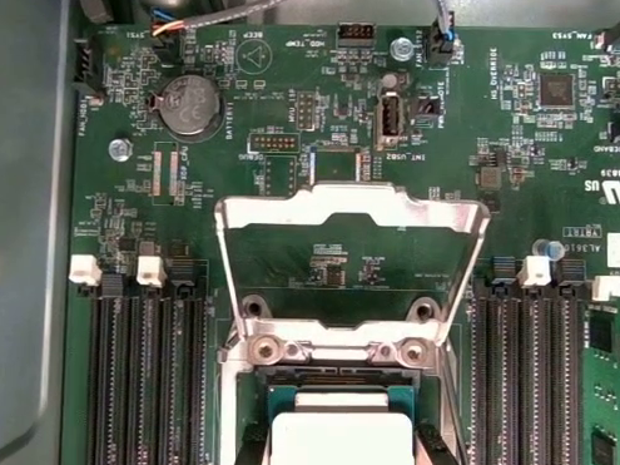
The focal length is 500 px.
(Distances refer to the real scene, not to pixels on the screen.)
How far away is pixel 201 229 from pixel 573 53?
0.139m

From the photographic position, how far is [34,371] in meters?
0.150

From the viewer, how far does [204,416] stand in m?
0.160

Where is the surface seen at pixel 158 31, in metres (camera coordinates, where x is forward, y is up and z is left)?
(0.151, 0.061, 0.046)

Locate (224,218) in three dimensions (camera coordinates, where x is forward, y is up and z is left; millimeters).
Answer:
(114, 3, 20)

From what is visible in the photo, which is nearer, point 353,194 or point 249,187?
point 353,194

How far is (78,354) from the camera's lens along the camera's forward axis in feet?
0.532

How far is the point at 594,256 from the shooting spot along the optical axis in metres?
0.162

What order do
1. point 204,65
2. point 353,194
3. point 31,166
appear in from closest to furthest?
point 353,194 → point 31,166 → point 204,65

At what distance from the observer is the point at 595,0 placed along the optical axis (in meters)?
0.182

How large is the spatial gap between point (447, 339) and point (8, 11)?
0.161 m

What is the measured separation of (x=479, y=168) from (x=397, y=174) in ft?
0.089

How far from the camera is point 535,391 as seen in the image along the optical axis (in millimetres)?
156

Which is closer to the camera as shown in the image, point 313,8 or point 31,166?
point 31,166

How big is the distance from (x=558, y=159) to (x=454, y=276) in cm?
5.2

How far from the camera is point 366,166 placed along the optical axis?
16.6 centimetres

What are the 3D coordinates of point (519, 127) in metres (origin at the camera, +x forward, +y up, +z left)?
(0.165, 0.035, -0.070)

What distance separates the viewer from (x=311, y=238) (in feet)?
0.539

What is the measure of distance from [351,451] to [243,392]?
3.9 cm

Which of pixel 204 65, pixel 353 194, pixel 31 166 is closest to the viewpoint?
pixel 353 194

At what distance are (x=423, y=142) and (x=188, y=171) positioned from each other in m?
0.080

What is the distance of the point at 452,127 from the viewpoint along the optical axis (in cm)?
16.6

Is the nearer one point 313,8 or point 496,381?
point 496,381
